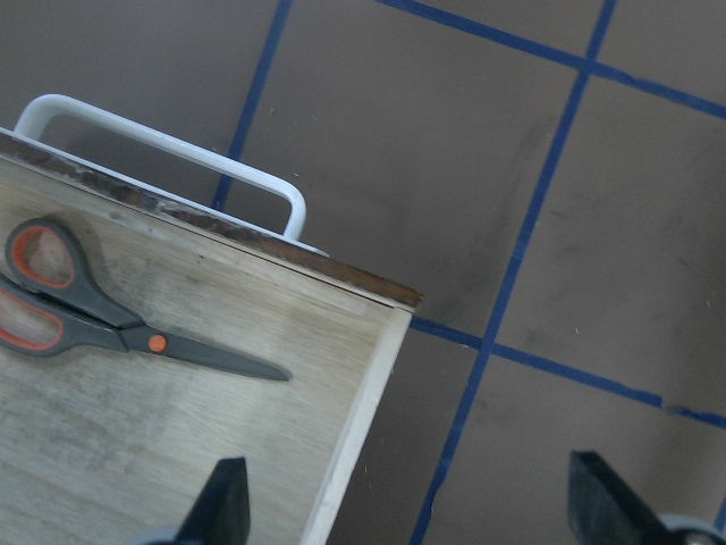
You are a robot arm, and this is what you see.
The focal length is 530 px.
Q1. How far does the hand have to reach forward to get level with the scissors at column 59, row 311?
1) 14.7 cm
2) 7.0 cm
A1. 1

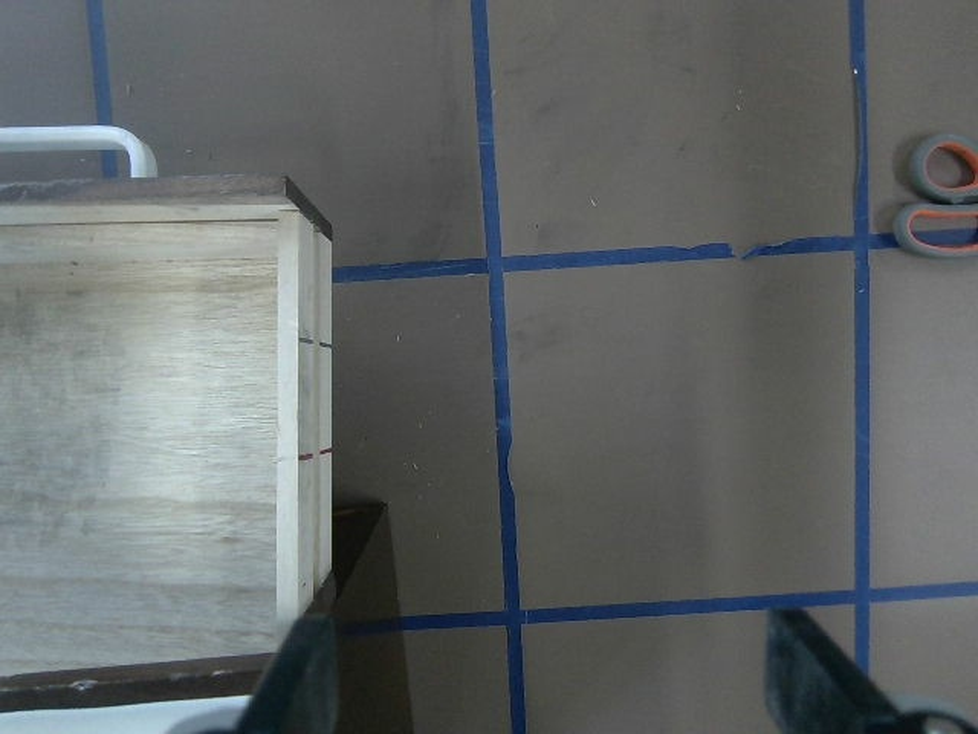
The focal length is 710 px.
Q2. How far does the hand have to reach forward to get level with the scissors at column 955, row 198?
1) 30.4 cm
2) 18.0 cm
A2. 1

